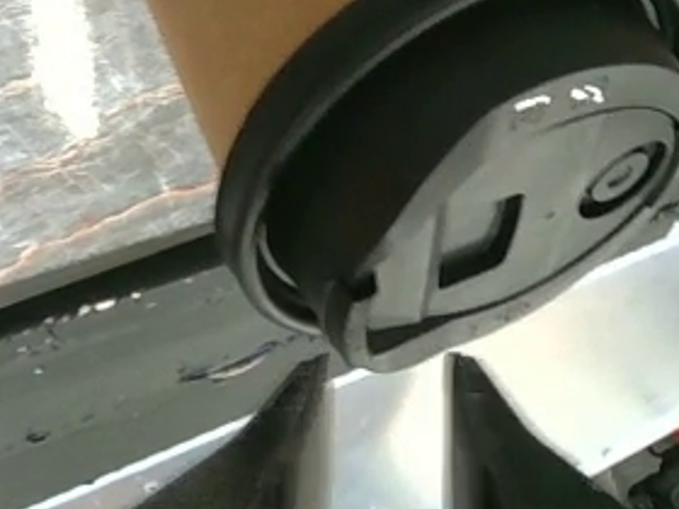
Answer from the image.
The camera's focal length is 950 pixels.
Operator: How long would a straight line from the spot at (44, 338) to the cup at pixel (406, 59) be (mm)? Tell me briefly.
Robot: Between the spot at (44, 338) and the cup at pixel (406, 59), the distance is 215 mm.
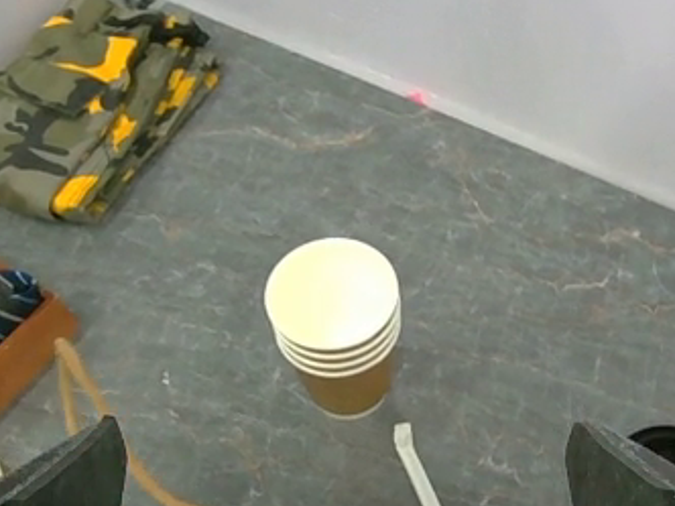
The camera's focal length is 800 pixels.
Operator: How long would a straight line from the spot at (468, 131) to the spot at (521, 192) be (mm)? Tell me briefly.
Robot: Between the spot at (468, 131) and the spot at (521, 192), the distance is 95 mm.
